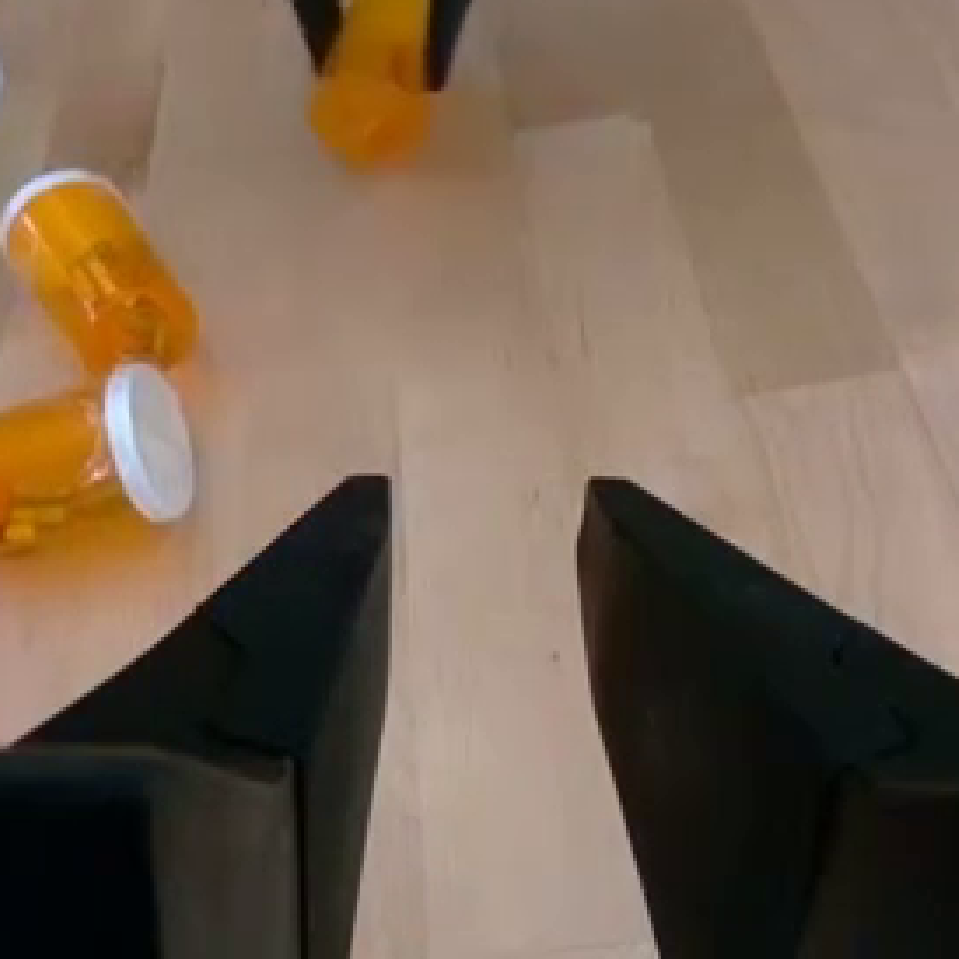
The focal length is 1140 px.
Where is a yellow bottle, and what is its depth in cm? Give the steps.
Pixel: (75, 463)
Opposite edges: (42, 404), (67, 531)
Size in the image = sqrt((67 - 42)^2 + (531 - 404)^2) = 129 px
Physical size ≈ 3.7 cm
Depth = focal length * physical size / size in the image = 1140 * 3.7 / 129 = 32.7 cm
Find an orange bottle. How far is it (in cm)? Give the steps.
Pixel: (369, 96)
Opposite edges: (323, 71), (425, 71)
Size in the image = 425 - 323 = 102 px
Physical size ≈ 3.6 cm
Depth = focal length * physical size / size in the image = 1140 * 3.6 / 102 = 40.2 cm
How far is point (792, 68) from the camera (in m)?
0.412
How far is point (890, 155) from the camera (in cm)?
37.3
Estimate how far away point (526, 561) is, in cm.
30.5
